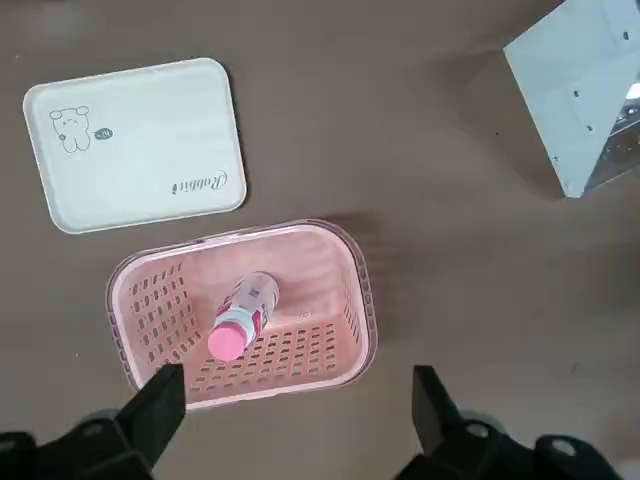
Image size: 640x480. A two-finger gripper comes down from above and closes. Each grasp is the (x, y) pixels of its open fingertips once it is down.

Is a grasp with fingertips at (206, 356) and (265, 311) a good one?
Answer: Yes

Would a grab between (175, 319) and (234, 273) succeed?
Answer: No

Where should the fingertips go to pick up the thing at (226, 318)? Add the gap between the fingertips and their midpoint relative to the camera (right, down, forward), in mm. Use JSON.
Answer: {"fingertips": [[208, 303], [261, 354]], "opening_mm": 84, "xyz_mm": [-98, 96, 440]}

